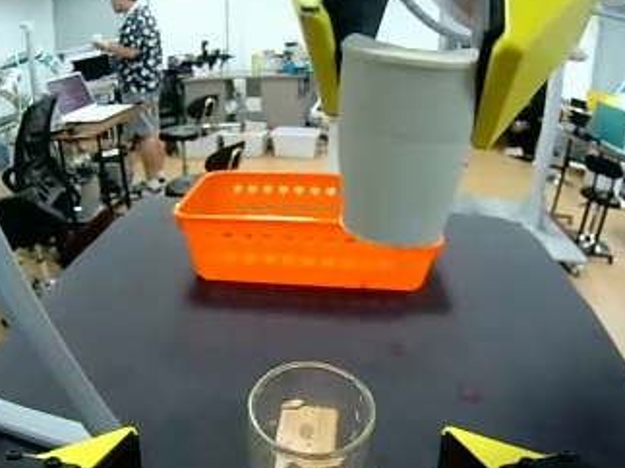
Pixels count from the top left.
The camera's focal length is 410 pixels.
pixel [287, 142] camera depth = 351 centimeters
farther from camera (the basket near [297, 233] vs pixel [180, 250]) = pixel [180, 250]
less depth (pixel [86, 320] vs pixel [269, 18]) = pixel [86, 320]
pixel [287, 126] behind pixel [459, 389] (depth) = 341 centimeters
distance camera to pixel [49, 124] = 140 centimeters
estimated 3D distance, pixel [287, 126] to pixel [459, 389] = 361 centimeters
